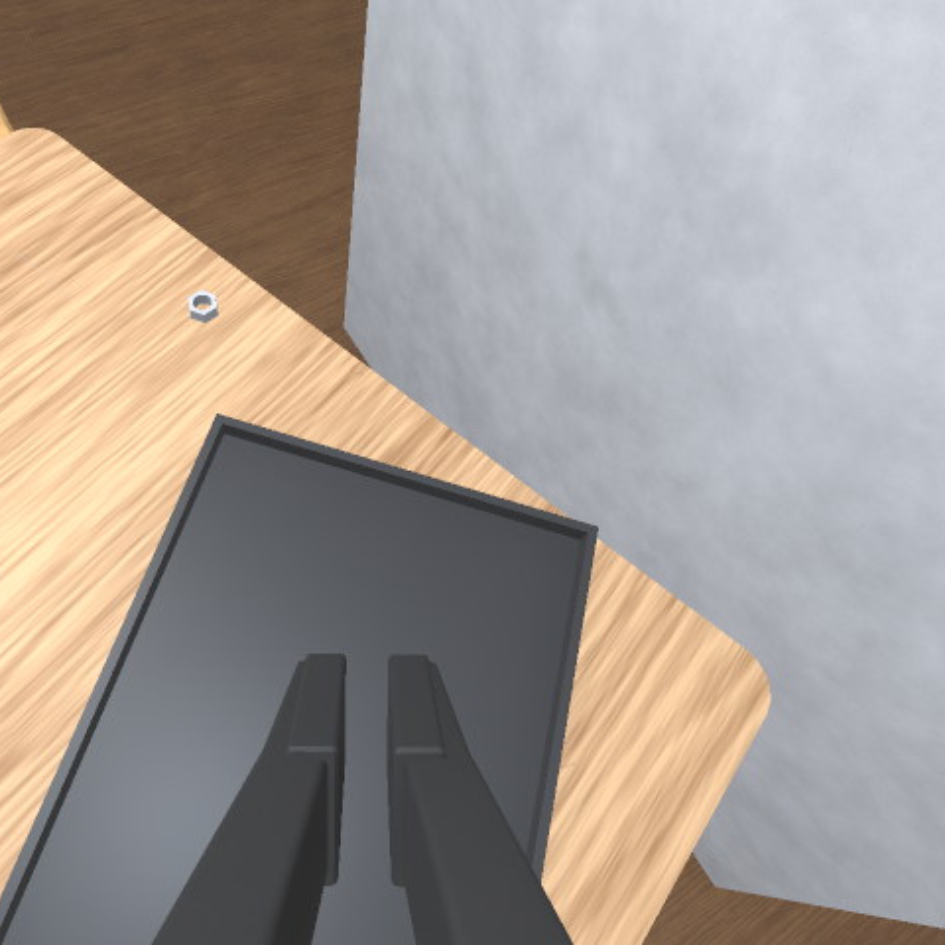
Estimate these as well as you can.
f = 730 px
<question>From this vantage point, how far off is the nut in centimetres? Roughly is fine. Answer in JSON.</question>
<answer>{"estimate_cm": 26}</answer>
<question>In its own camera frame, must the tool tip rise or drop to point straight at the nut? Answer in JSON.</question>
<answer>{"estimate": "up"}</answer>
<question>In this image, is the tray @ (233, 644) less than 17 centimeters from the tips of the fingers? Answer in JSON.</question>
<answer>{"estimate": true}</answer>
<question>Determine the displacement, expressed in the gripper frame, that brings the fingertips to pixel (123, 823). Give it in centimetres. Roughly is fine. Answer in JSON. Count left and up and forward as positive.</question>
<answer>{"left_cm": 6, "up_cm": -6, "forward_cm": 6}</answer>
<question>How far is the nut laterally from where the fingertips are in centimetres? Roughly is fine. Answer in JSON. Use signs: + is left.</question>
<answer>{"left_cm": 6}</answer>
